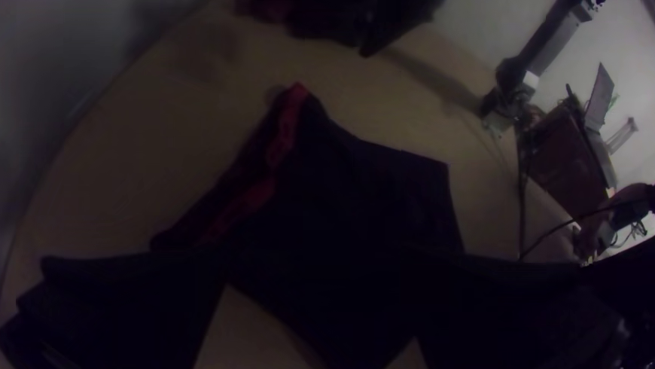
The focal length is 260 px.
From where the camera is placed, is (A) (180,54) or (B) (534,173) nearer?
(A) (180,54)

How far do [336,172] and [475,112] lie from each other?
35.4 centimetres

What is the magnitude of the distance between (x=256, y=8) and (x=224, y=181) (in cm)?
38.3

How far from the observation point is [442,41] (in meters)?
0.56

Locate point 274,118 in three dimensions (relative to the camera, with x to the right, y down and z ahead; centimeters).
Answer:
(-6.9, -8.7, 33.0)

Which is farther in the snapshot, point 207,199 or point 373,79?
point 373,79

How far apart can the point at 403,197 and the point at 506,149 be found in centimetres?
30.4

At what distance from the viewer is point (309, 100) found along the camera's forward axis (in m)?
0.34

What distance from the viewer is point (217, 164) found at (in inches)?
11.76

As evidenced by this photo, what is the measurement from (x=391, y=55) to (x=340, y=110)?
20.8cm

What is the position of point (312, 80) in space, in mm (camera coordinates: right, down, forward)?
(-22, -164, 389)

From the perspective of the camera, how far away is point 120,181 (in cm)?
25.7

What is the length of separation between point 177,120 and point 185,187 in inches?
4.14

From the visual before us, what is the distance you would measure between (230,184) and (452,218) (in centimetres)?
29.7

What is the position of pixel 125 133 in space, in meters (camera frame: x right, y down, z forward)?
(-0.287, -0.073, 0.283)

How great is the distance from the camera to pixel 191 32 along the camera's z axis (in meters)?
0.39

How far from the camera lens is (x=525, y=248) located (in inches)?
13.96

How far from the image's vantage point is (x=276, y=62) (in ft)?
1.28

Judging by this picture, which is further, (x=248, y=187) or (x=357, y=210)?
(x=357, y=210)

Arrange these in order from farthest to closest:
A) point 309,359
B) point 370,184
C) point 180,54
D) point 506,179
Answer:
point 506,179 → point 180,54 → point 370,184 → point 309,359

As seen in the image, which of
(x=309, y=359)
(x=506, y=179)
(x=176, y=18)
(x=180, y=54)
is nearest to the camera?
(x=309, y=359)

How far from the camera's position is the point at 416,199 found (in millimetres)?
334

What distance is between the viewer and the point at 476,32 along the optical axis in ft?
1.85
